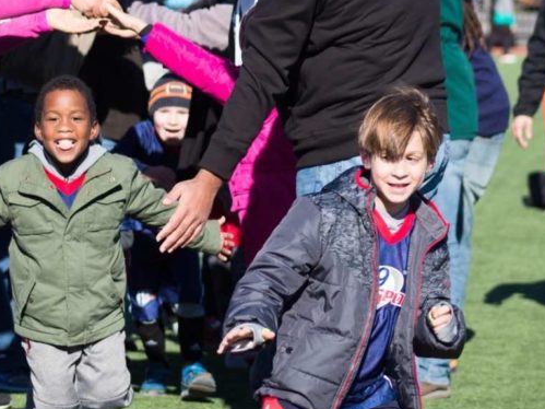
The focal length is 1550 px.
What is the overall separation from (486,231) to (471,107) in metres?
5.48

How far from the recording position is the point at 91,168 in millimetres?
5510

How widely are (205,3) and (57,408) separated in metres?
2.09

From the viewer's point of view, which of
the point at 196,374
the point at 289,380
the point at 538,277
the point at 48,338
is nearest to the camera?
the point at 289,380

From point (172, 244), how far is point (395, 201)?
91 cm

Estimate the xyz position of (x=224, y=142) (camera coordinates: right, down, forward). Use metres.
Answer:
(-0.15, -0.20, 4.92)

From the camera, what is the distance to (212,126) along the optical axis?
6.08 meters

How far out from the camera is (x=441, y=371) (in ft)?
23.5

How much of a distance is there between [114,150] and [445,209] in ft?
5.05

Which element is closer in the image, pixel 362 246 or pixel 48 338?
pixel 362 246

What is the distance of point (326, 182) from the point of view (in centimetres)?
509

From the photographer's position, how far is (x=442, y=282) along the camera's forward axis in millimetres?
4650

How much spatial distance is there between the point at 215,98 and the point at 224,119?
1018mm

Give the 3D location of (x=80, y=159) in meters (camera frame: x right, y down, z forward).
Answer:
(-0.69, -0.16, 5.53)

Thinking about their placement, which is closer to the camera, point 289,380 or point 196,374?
point 289,380

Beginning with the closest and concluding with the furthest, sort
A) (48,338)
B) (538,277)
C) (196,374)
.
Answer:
1. (48,338)
2. (196,374)
3. (538,277)

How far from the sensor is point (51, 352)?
547cm

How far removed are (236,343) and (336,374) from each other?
14.4 inches

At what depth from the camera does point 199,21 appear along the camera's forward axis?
647 cm

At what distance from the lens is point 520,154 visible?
1743 centimetres

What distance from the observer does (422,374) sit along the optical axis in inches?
283

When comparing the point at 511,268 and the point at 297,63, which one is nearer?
the point at 297,63

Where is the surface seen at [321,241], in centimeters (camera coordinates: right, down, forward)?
(14, 11, 451)
